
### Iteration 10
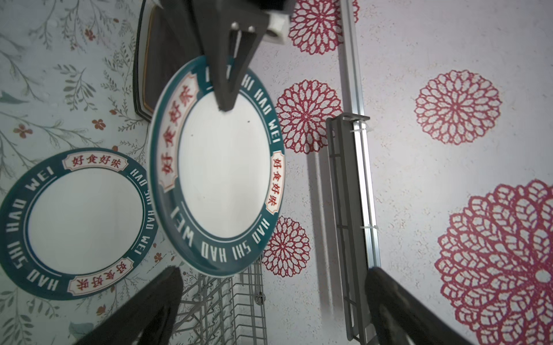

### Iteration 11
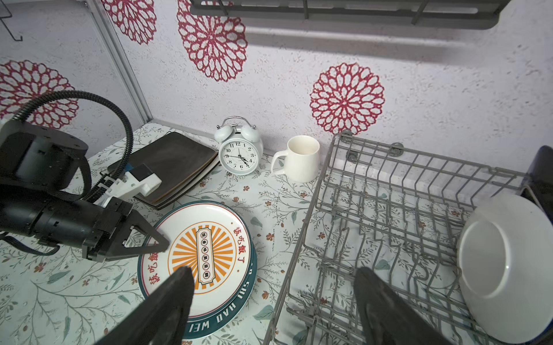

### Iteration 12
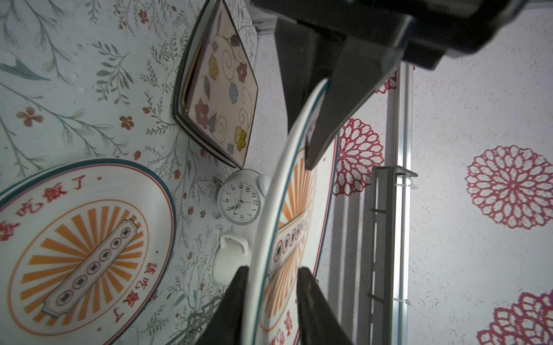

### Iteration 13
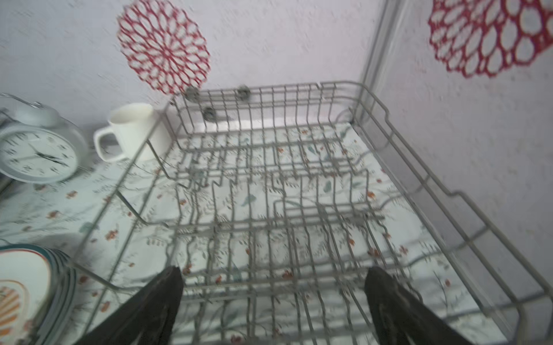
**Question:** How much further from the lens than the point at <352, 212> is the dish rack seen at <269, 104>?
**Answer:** approximately 172 millimetres

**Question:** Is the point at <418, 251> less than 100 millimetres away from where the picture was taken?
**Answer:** no

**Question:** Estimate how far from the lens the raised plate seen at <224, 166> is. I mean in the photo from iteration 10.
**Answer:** approximately 189 millimetres

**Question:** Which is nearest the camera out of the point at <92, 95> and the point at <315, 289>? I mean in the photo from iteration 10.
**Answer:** the point at <92, 95>

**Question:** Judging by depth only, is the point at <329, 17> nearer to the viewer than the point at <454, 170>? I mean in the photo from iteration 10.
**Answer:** no

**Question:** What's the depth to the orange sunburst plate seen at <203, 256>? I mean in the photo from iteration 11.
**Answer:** approximately 348 millimetres

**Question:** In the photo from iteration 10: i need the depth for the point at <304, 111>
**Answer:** approximately 583 millimetres

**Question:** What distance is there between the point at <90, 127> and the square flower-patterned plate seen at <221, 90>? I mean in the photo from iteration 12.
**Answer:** approximately 197 millimetres

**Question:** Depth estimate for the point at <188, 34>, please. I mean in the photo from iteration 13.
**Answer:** approximately 391 millimetres

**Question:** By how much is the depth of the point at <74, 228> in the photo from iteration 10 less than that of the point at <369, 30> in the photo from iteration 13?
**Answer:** 181 millimetres

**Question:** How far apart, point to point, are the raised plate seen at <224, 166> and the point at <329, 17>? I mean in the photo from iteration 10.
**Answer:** approximately 599 millimetres

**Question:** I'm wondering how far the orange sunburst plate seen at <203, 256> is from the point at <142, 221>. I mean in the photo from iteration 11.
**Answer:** approximately 115 millimetres

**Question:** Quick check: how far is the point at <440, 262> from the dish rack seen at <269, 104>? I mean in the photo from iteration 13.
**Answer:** approximately 436 millimetres

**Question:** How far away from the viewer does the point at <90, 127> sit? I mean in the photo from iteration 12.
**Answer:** approximately 198 millimetres

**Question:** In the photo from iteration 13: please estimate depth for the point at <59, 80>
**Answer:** approximately 408 millimetres

